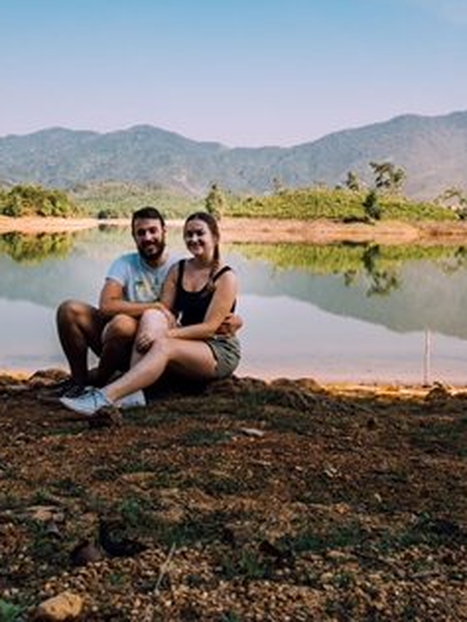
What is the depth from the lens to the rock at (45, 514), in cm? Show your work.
Edges: (21, 514), (64, 514)
Physical span parallel to the image plane ≈ 19.2 cm
Apparent span = 64 - 21 = 43 px
Focal length ≈ 660 px
Depth = focal length · physical span / apparent span = 660 · 19.2 / 43 = 294.7 cm
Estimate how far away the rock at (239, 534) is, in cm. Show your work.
Edges: (220, 535), (257, 535)
Physical span parallel to the image plane ≈ 15.8 cm
Apparent span = 257 - 220 = 37 px
Depth = focal length · physical span / apparent span = 660 · 15.8 / 37 = 281.8 cm
